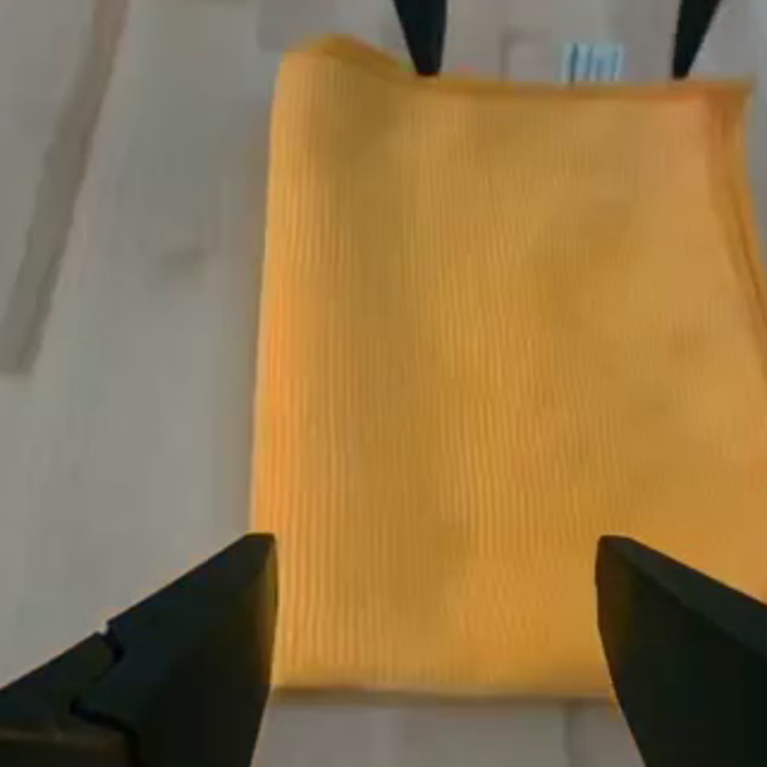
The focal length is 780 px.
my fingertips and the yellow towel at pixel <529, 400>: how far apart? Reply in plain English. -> 11.2 centimeters.
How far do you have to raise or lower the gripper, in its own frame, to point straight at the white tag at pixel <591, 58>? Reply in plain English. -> 8.9 centimeters up in the wrist view.
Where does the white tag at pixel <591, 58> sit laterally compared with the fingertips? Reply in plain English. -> It comes to 7.4 centimeters to the right.
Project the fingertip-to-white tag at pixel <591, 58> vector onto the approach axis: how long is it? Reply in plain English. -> It's 22.5 centimeters.
